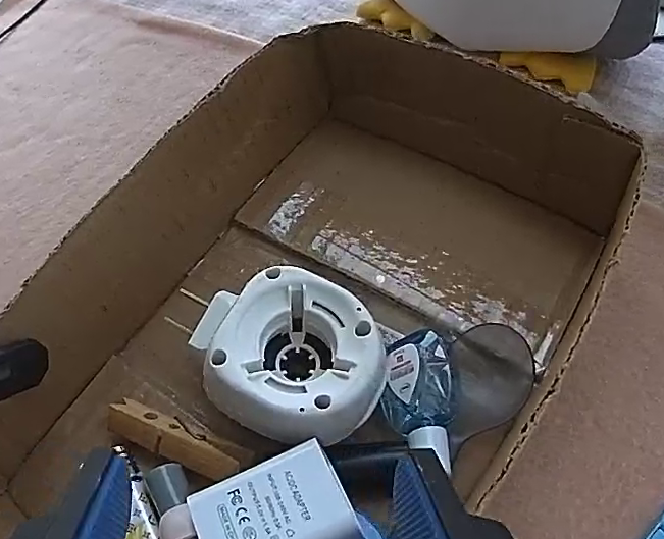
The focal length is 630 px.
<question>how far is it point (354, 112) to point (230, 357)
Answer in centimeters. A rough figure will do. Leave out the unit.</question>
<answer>16</answer>
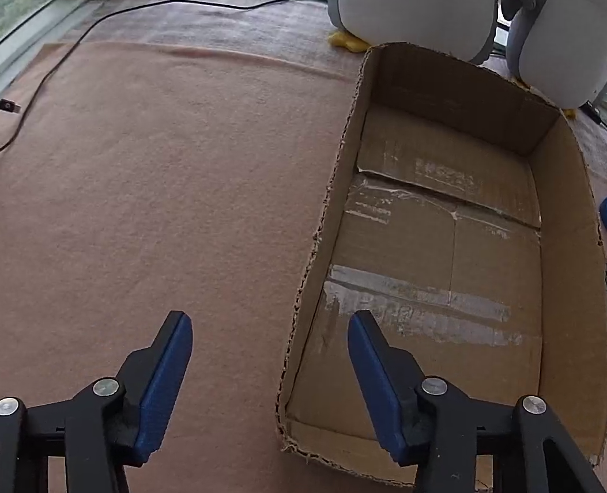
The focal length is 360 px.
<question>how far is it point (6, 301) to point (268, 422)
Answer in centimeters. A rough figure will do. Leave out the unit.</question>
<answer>18</answer>
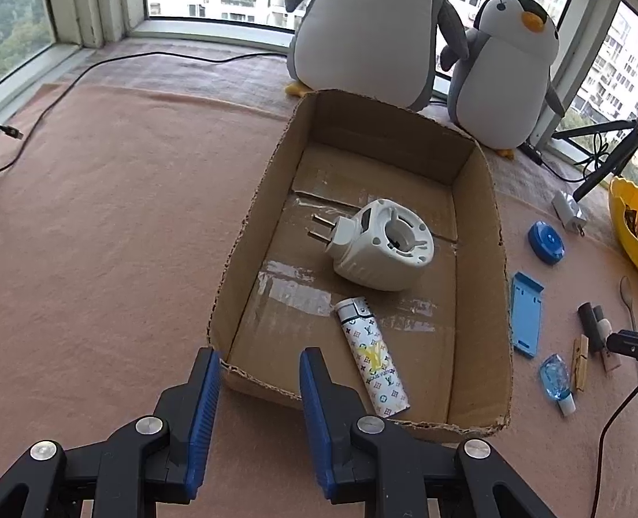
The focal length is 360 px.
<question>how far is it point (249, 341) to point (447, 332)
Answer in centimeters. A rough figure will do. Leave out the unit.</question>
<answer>14</answer>
